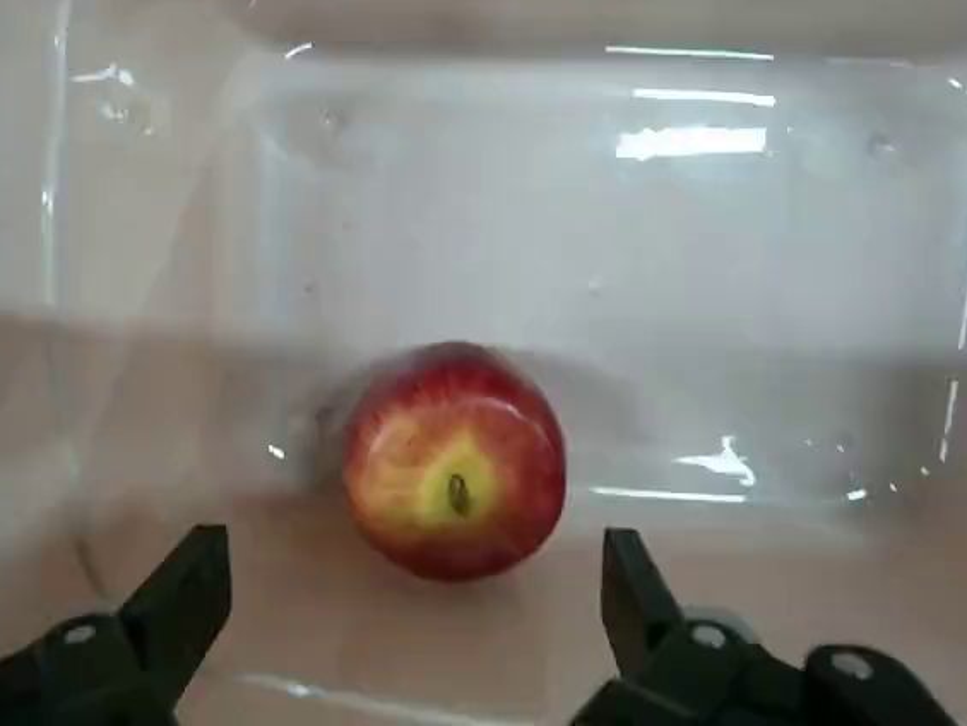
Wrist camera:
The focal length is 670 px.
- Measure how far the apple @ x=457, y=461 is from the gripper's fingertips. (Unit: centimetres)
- Approximately 4.7 cm.
